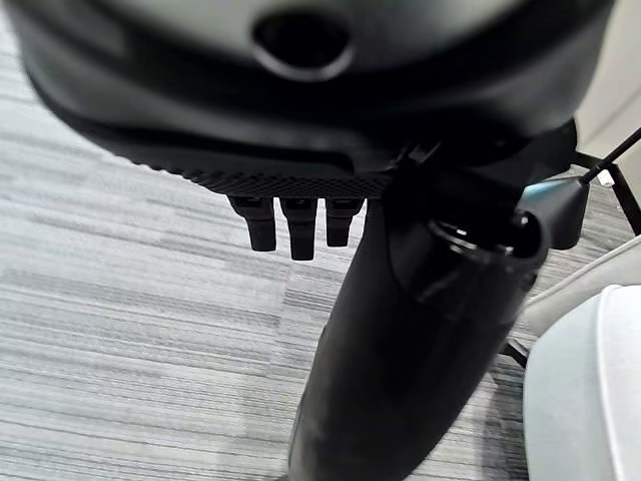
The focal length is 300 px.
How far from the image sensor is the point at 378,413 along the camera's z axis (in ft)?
0.256

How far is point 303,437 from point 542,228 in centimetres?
9.7

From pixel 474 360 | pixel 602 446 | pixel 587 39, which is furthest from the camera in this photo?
pixel 602 446

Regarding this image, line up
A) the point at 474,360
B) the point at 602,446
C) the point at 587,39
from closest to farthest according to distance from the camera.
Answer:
the point at 587,39
the point at 474,360
the point at 602,446

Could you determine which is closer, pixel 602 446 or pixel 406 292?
pixel 406 292

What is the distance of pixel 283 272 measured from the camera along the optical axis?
2.103 feet

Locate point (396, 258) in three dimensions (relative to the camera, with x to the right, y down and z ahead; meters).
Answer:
(0.013, 0.001, 0.064)

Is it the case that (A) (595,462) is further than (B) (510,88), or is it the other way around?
(A) (595,462)

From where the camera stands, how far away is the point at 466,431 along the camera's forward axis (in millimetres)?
578

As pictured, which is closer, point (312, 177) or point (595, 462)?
point (312, 177)

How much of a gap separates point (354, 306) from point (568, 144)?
5.8cm

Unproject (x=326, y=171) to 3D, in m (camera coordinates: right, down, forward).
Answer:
(-0.002, -0.018, 0.068)

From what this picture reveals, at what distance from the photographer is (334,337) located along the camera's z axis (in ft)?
0.286

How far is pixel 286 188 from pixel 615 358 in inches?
17.14

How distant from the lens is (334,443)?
0.091 m

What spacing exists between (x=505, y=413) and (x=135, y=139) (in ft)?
2.489

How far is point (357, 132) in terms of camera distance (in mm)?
56

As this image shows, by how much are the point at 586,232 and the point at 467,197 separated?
3.924 feet

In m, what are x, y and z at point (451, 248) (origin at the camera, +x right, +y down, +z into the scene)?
(0.022, -0.001, 0.056)

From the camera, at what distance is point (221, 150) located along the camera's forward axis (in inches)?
2.39

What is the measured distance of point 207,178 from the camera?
0.074m

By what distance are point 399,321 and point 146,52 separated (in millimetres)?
64

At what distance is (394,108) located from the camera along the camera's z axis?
5.1 centimetres
